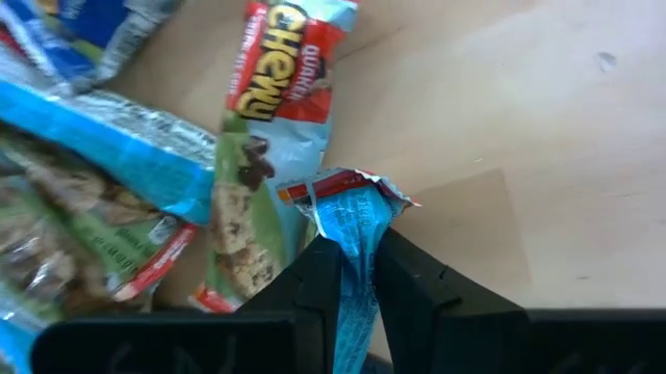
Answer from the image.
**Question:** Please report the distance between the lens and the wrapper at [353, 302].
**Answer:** 10.1 cm.

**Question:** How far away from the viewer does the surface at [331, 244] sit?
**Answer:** 8.8 cm.

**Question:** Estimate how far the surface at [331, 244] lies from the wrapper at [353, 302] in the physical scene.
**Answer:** 2.4 cm.

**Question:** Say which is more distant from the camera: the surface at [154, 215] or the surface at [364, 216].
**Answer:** The surface at [154, 215].

